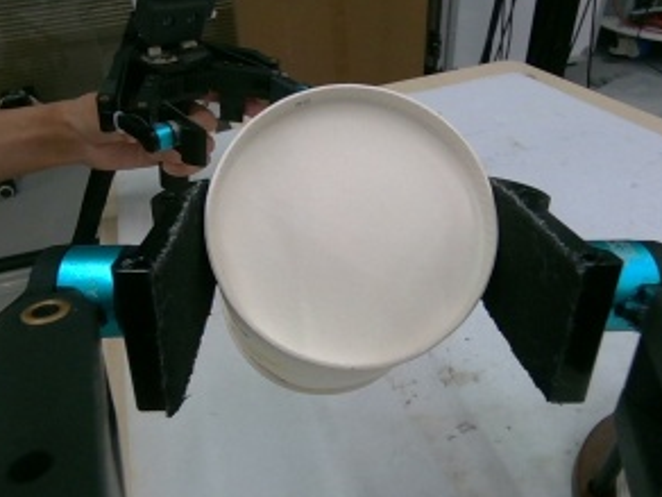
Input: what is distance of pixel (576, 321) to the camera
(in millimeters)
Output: 75
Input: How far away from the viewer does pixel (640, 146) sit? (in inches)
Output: 18.3
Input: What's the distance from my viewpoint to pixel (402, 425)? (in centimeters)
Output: 25.3
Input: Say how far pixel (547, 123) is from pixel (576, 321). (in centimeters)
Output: 49.7
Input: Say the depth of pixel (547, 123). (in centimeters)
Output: 51.5
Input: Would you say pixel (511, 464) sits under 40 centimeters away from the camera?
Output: Yes
